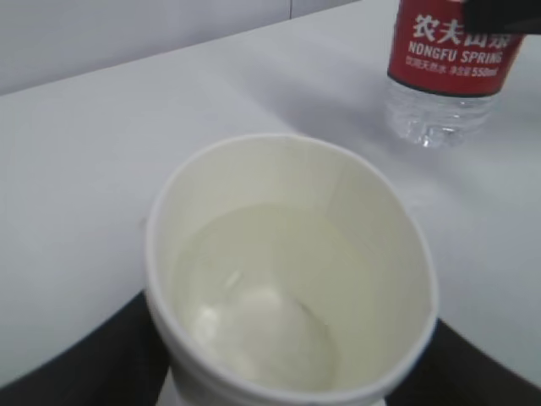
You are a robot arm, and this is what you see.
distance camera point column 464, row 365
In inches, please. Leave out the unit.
3.1
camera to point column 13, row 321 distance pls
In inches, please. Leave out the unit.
7.2
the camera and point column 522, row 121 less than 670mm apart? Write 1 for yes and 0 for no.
1
